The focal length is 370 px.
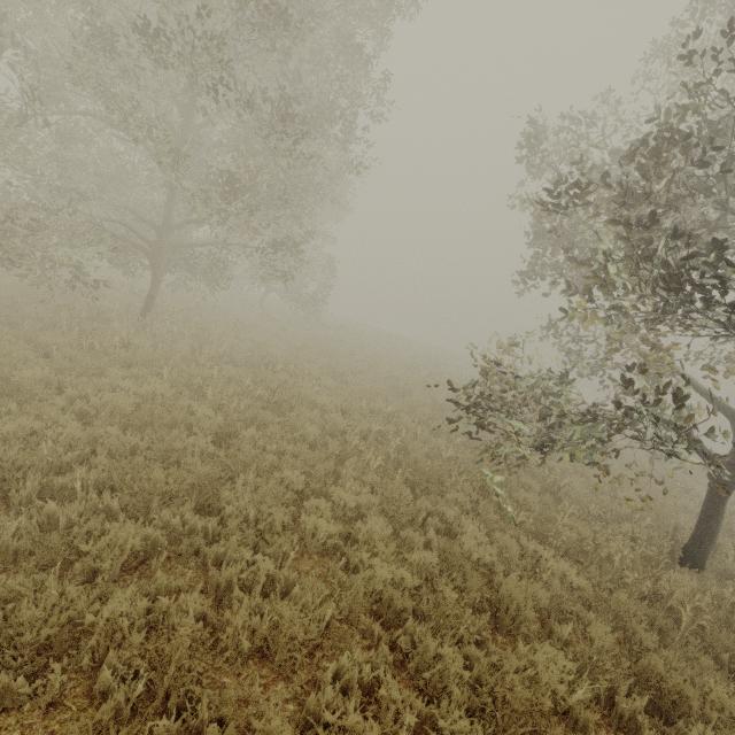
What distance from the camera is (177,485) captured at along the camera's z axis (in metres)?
4.95

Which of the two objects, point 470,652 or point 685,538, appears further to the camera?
point 685,538

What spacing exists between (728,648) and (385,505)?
5.55 meters

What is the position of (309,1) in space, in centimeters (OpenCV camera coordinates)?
(-148, -932, 937)

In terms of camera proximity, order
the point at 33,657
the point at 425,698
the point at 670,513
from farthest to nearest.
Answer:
1. the point at 670,513
2. the point at 425,698
3. the point at 33,657

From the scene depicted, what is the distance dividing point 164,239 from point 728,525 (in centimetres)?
2060

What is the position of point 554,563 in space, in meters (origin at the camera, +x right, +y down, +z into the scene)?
(3.05, 3.20, 6.00)

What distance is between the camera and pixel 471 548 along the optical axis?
18.7ft

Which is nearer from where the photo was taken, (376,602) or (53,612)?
(53,612)

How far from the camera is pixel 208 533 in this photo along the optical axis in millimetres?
4840

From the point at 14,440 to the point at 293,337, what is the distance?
1524 centimetres

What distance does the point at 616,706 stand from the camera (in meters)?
4.06

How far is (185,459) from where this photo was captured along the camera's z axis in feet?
19.2

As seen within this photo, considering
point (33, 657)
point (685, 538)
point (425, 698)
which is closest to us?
point (33, 657)

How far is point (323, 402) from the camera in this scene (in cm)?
1084

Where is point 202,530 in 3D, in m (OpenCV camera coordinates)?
(-2.17, 2.14, 4.84)

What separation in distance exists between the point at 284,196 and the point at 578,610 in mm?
12191

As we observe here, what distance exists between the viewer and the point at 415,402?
1352 cm

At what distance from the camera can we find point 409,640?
13.3 feet

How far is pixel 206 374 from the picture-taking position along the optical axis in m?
8.59

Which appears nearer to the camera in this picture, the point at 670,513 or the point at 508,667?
the point at 508,667

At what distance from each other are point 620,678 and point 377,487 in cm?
409

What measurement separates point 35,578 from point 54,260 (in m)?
8.70
